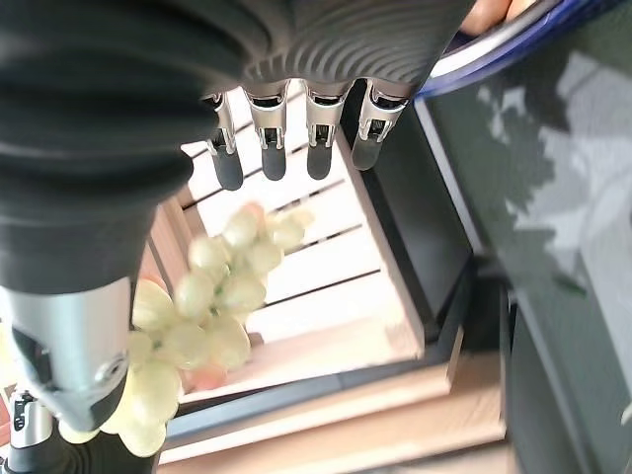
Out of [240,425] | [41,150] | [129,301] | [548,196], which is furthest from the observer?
[548,196]

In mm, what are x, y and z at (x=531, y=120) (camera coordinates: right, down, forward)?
(418, -237, 567)

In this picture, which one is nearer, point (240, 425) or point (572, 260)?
point (240, 425)

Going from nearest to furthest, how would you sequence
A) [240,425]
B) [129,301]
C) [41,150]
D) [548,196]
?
[41,150]
[129,301]
[240,425]
[548,196]

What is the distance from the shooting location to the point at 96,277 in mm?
63

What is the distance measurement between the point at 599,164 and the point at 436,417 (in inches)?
20.04

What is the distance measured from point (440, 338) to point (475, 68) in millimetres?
273

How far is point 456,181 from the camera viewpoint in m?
0.699

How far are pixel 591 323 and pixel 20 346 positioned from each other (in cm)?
83.5

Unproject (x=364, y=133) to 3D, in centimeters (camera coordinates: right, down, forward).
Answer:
(3.1, -5.7, 15.1)

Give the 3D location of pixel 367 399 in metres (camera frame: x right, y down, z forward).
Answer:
(0.081, 0.178, 0.379)

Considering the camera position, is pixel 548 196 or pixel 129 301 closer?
pixel 129 301

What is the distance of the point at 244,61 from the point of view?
0.063 meters

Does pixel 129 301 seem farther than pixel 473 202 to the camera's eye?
No

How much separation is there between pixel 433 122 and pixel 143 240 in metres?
0.757

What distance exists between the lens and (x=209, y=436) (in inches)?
16.98

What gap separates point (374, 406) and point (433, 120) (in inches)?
23.78

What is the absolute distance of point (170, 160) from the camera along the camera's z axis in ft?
0.202

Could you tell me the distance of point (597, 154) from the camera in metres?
0.517

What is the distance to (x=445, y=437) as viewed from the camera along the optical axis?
328 millimetres

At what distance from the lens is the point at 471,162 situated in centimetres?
66.8

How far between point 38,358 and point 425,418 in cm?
38.6

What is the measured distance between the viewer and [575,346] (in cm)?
64.3
